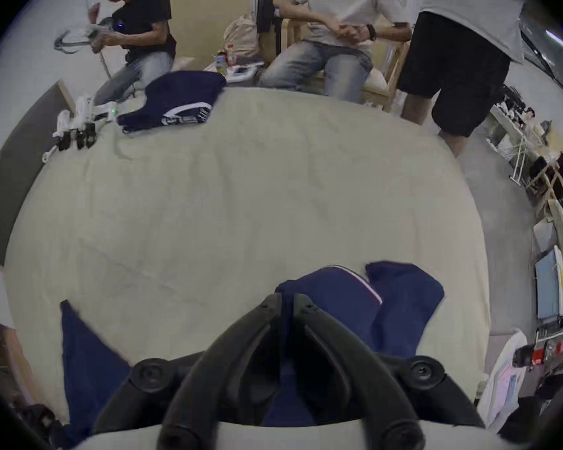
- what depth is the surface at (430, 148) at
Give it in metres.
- Estimated at 0.367 m.
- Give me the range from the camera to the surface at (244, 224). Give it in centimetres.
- Close to 26.2 cm.
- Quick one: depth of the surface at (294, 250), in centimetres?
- I'd estimate 24.6 cm.
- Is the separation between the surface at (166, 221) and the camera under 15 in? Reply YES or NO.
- YES
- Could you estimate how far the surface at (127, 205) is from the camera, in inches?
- It's 10.9 in away.
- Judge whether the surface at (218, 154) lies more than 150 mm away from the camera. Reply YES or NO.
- YES
